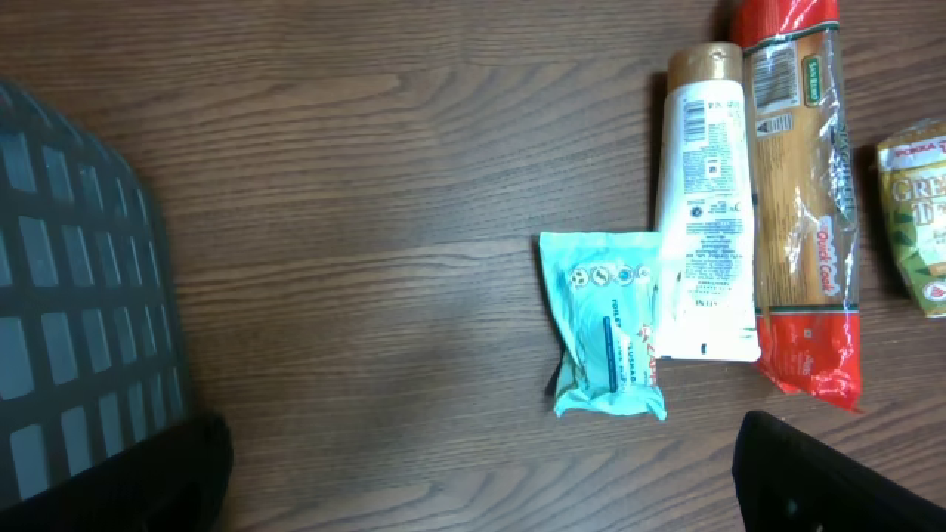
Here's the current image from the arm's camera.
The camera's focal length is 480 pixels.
Distance from the claw tips to the green pouch at (920, 200) is estimated at 40.9cm.
The horizontal offset in the image from the tool tip to the white tube at (704, 207) is 15.3cm to the right.
The approach-axis offset between the TCP and the white tube at (704, 207) is 23.4cm.
The picture puts the teal packet at (606, 322) at a depth of 31.7cm.
The lateral shift required before the jaws line up with the teal packet at (606, 322) is 8.7cm to the right.
